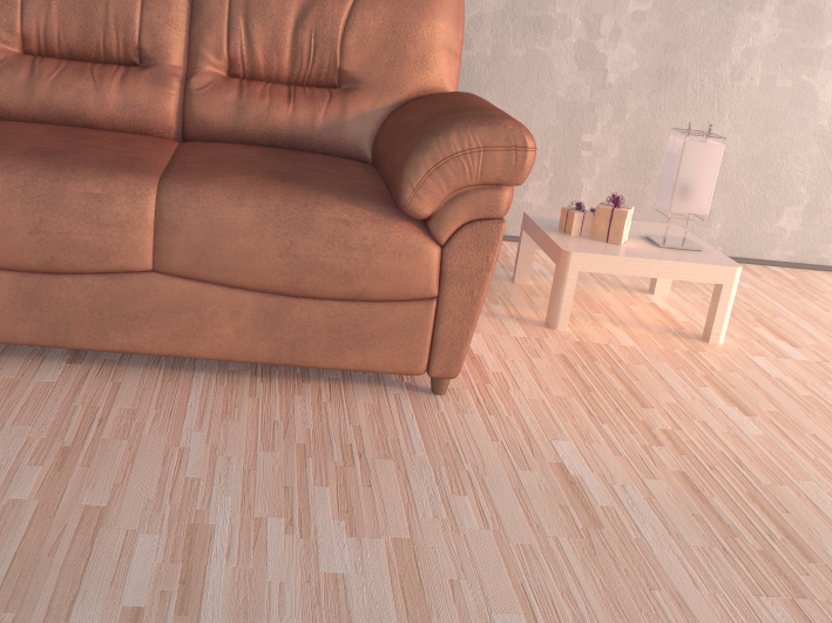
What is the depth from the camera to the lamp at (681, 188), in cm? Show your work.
Opposite edges: (699, 131), (672, 248)
Real size across the view ≈ 36.7 cm
Apparent size = sqrt((699 - 672)^2 + (248 - 131)^2) = 120 px
Focal length ≈ 1040 px
Distance = focal length * real size / apparent size = 1040 * 36.7 / 120 = 318.1 cm
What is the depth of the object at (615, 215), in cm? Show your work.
Opposite edges: (617, 193), (607, 242)
Real size across the view ≈ 15.1 cm
Apparent size = sqrt((617 - 607)^2 + (242 - 193)^2) = 50 px
Distance = focal length * real size / apparent size = 1040 * 15.1 / 50 = 314.1 cm
